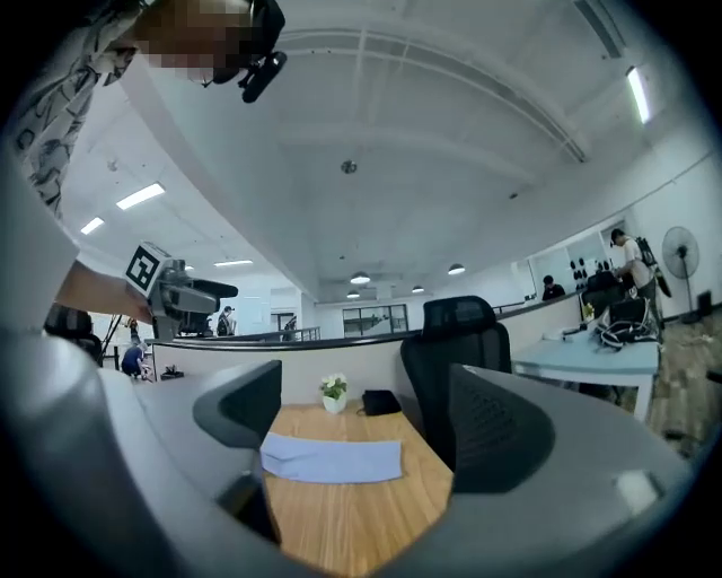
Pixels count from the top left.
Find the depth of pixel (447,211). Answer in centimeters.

about 373.2 cm

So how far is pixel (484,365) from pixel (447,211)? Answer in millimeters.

about 4093 mm

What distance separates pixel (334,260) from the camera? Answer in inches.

about 216.7 in

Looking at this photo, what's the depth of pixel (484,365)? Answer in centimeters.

about 58.6 cm

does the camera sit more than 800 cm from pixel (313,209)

no

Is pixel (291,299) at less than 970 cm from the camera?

yes

